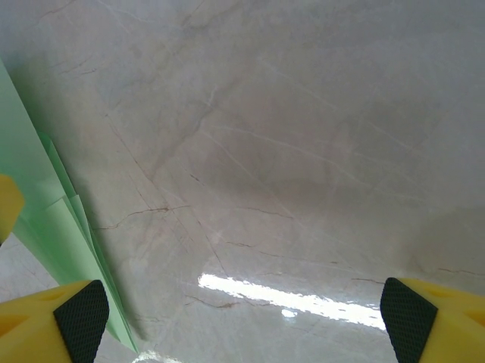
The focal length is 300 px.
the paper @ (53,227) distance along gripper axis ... 6.8 centimeters
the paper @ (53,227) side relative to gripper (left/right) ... left
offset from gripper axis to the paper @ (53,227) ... left by 10.5 centimeters, down by 2.2 centimeters
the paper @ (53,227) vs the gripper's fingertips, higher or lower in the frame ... higher
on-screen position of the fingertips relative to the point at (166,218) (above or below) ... below
